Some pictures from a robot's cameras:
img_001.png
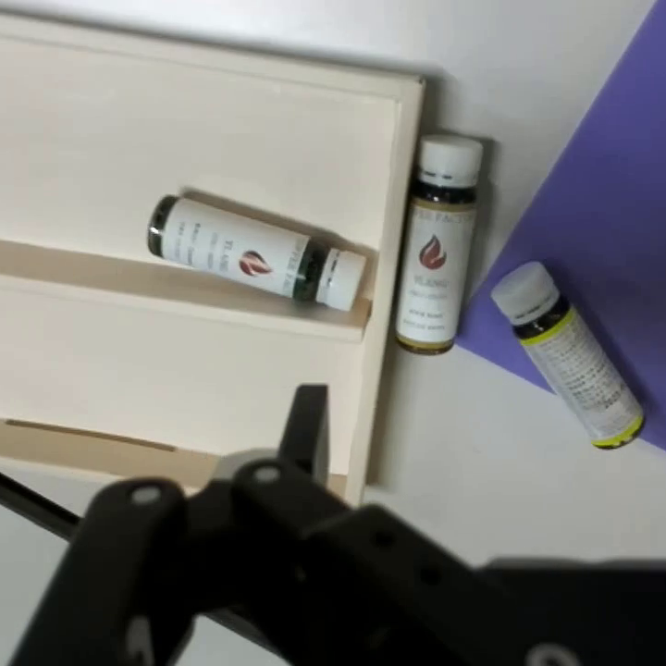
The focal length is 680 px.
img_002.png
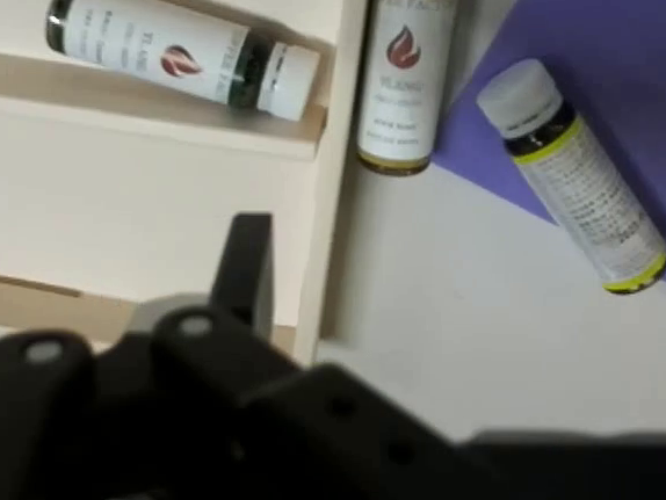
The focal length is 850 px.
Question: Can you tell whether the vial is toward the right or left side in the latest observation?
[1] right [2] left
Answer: [1]

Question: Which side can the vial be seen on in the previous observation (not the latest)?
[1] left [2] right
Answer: [2]

